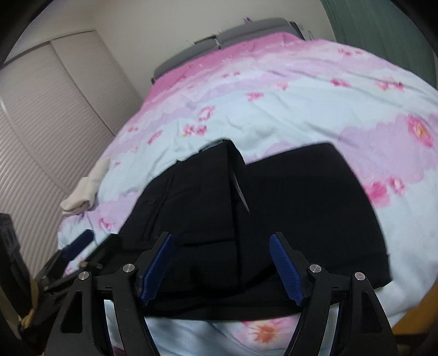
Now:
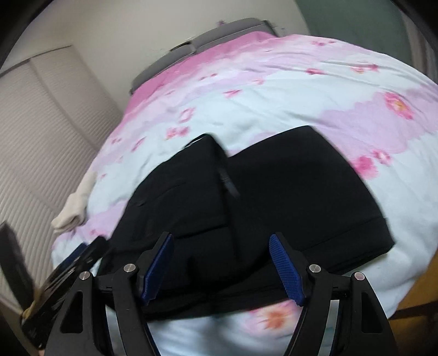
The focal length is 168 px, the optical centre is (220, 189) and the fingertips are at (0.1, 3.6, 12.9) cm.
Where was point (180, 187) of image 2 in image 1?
[192, 192]
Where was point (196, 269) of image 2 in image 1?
[199, 276]
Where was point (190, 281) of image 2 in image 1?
[192, 287]
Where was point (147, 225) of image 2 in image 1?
[155, 226]
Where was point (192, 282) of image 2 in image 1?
[193, 288]
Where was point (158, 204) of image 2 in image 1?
[169, 206]
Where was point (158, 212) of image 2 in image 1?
[168, 215]
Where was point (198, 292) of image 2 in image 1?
[199, 297]
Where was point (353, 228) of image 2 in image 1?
[355, 258]
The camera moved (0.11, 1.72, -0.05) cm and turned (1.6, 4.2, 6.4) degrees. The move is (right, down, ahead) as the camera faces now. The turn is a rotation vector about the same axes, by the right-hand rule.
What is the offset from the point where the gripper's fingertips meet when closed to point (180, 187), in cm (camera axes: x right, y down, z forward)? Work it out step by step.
In image 1: (192, 192)
Lens distortion: small
Corrected for the turn = (192, 192) rotated by (-1.6, -4.2, -6.4) degrees = (180, 201)
Disparity in y = 201 - 187 = 14 px
Pixels from centre = 201 - 189 = 12 px
Depth = (focal length * move down - pixels from centre * move ahead) / disparity = (168 * 1.72 - 12 * (-0.05)) / 14 = (288.96 - (-0.6)) / 14 = 289.56 / 14 = 20.7 cm
Right of the camera ~ -5.1 cm
Down from the camera ~ -0.2 cm
From the fingertips = (right, down, depth) - fingertips = (-5.1, -0.2, 20.7) - (0.1, 3.6, 12.9) = (-5.2, -3.8, 7.8) cm
Between the fingers? no
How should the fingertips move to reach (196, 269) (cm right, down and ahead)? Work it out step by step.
In image 1: (199, 276)
Lens distortion: too large to triangulate
Estimated depth ~ 14.3 cm
Right of the camera ~ -2.3 cm
Down from the camera ~ 7.4 cm
From the fingertips = (right, down, depth) - fingertips = (-2.3, 7.4, 14.3) - (0.1, 3.6, 12.9) = (-2.4, 3.8, 1.4) cm
Between the fingers? no
